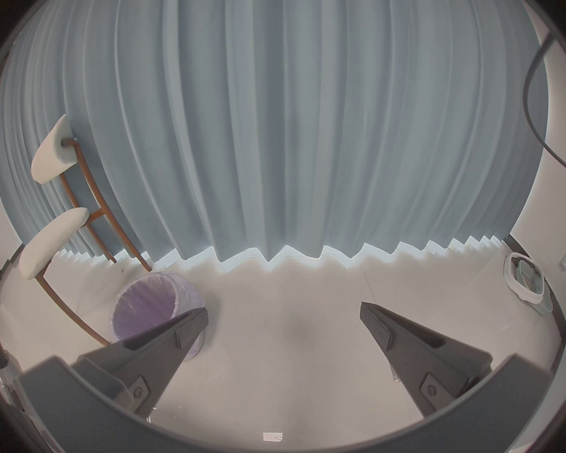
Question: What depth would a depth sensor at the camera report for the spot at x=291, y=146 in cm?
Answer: 50.6

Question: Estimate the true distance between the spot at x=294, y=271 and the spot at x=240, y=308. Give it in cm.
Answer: 28.6

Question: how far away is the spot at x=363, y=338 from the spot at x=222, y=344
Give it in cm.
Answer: 48.6

